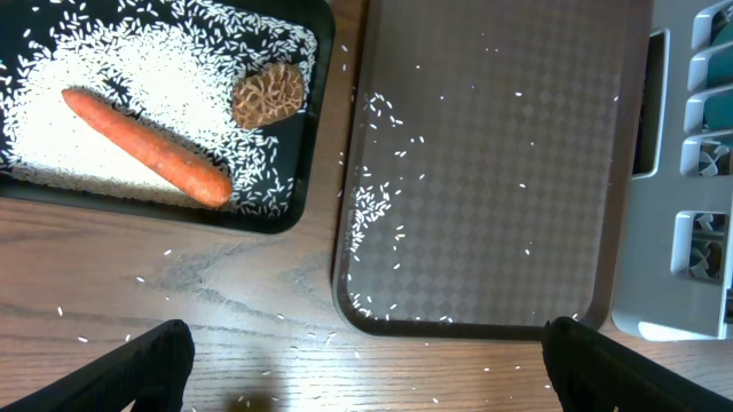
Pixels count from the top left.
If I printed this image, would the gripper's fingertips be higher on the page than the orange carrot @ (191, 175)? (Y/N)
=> N.
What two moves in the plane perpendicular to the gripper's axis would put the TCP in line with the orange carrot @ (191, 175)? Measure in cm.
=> 13.1 centimeters left; 2.8 centimeters down.
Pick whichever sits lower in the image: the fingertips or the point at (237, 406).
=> The point at (237, 406).
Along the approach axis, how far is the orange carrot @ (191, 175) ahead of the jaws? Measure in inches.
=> 7.3 inches.
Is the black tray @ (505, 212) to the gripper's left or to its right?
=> Right.
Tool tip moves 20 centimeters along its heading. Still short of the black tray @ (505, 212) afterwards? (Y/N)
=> Y.
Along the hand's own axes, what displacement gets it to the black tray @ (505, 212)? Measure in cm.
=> 13.5 centimeters right; 9.5 centimeters down; 25.8 centimeters forward.
